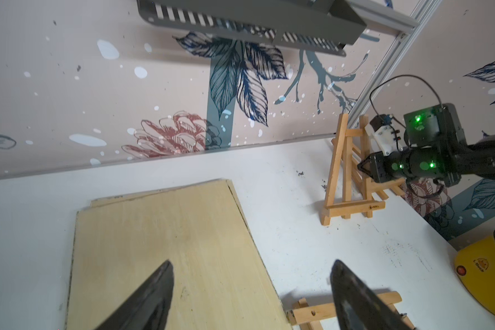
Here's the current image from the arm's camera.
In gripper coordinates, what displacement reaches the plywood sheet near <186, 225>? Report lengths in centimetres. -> The gripper should go 13.1 cm left, 19.2 cm down and 22.5 cm forward.
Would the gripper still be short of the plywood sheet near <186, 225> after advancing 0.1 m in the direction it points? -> Yes.
